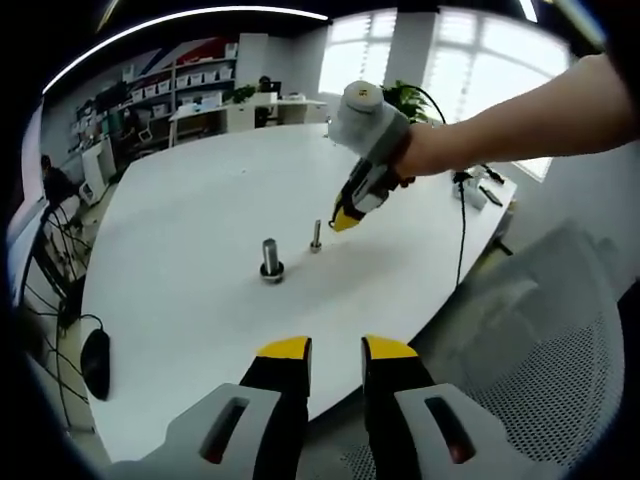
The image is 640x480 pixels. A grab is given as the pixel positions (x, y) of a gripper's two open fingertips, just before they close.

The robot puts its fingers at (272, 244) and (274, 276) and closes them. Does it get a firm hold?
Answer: Yes

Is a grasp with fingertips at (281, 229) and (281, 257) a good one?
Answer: No

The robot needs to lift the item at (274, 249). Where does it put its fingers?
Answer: [[249, 260], [293, 260]]

